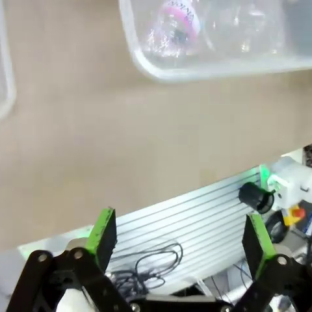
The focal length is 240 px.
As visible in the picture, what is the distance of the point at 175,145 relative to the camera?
0.499 meters

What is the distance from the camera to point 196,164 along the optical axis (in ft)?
1.732

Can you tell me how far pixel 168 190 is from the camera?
0.520m

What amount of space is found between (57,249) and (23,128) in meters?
0.358

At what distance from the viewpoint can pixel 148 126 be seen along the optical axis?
0.470 m

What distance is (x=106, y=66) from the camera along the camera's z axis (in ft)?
1.362

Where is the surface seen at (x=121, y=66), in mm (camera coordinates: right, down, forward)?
(-66, -170, 424)

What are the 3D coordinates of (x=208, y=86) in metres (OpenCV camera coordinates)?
(0.114, -0.151, 0.489)

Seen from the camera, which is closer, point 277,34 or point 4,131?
point 4,131

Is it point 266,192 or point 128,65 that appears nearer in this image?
point 128,65

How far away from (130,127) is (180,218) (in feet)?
1.277

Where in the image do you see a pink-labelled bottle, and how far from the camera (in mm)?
(177, 23), 430 mm

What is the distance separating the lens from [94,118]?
433 mm

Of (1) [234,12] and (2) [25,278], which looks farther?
(1) [234,12]

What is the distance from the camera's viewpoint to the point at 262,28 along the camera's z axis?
49.0 cm

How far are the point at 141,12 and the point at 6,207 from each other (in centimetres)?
47.9

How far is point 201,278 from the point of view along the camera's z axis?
0.836 meters

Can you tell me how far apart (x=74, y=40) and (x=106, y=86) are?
109 mm
